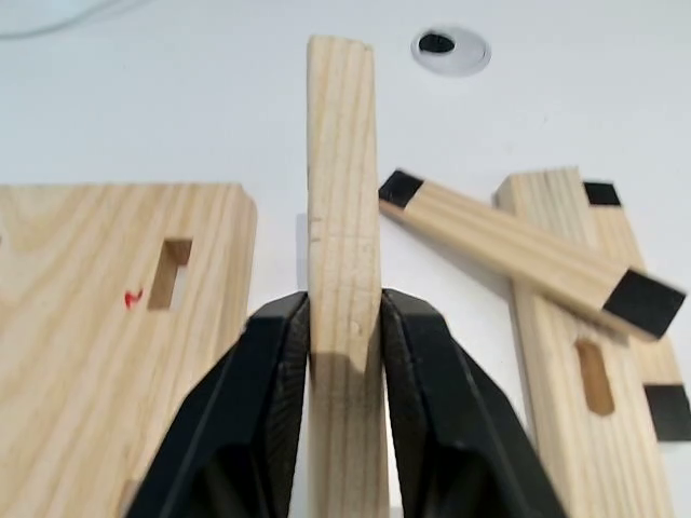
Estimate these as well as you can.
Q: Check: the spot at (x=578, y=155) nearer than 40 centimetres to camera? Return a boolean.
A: True
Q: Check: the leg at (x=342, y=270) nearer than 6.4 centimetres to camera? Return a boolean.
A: False
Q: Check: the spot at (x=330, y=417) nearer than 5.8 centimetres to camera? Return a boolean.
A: False
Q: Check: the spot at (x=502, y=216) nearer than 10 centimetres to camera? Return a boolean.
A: False
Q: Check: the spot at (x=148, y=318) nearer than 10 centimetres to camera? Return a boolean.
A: False
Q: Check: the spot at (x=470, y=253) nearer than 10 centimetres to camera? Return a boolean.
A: False
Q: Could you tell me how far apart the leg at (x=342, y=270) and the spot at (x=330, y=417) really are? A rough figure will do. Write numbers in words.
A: Four centimetres
